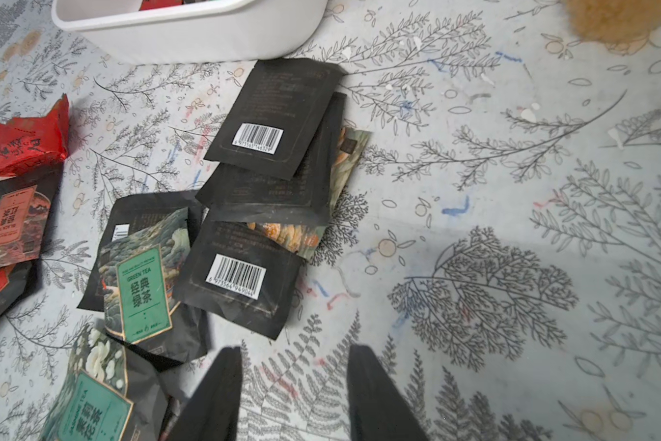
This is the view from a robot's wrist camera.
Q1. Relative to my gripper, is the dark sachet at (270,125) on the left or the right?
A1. left

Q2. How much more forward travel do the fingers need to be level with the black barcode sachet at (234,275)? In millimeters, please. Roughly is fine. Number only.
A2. 85

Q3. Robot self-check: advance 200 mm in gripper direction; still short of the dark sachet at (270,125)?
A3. no

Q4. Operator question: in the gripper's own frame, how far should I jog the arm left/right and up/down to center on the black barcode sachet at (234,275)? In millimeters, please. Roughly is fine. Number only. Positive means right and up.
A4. [-36, -46]

